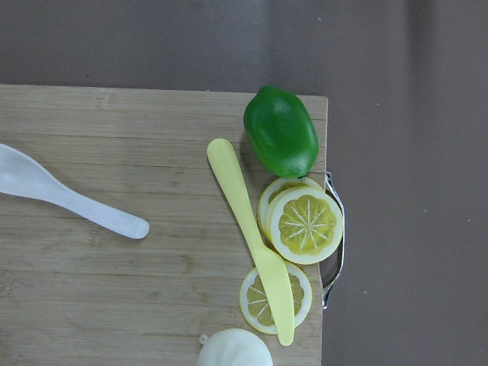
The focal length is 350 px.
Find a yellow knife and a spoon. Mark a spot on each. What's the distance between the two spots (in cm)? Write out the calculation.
Yellow knife: pixel (223, 159), depth ≈ 28.5 cm
Spoon: pixel (24, 178), depth ≈ 27.8 cm
Difference in the image plane ≈ 15.7 cm
Depth difference = 28.5 − 27.8 = 0.7 cm
Straight-line distance = √(difference in the image plane² + depth difference²) = √(15.7² + 0.7²) = 15.7 cm
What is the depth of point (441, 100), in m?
0.313
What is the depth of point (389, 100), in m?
0.312
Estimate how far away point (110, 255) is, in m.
0.289
